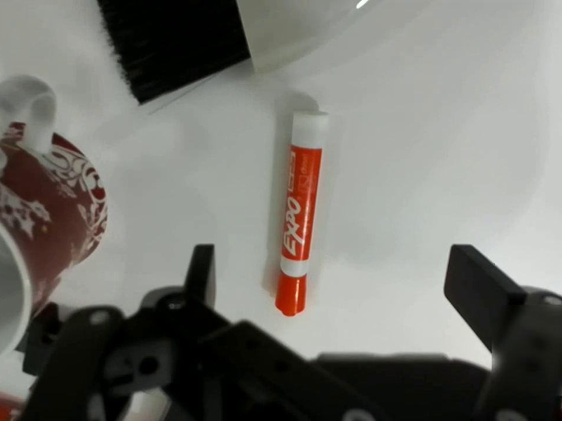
<question>Depth of the surface at <287, 295> from the viewer? Measure in cm.</question>
<answer>25.4 centimeters.</answer>
<question>Depth of the marker at <303, 205> from the viewer? Measure in cm.</question>
<answer>23.2 centimeters.</answer>
<question>Depth of the mug at <52, 217> from the viewer? Measure in cm.</question>
<answer>18.0 centimeters.</answer>
<question>Depth of the surface at <416, 150> from the viewer? Measure in cm.</question>
<answer>24.0 centimeters.</answer>
<question>Depth of the surface at <102, 323> from the viewer? Measure in cm.</question>
<answer>10.0 centimeters.</answer>
<question>Depth of the surface at <480, 210> from the viewer? Measure in cm.</question>
<answer>25.5 centimeters.</answer>
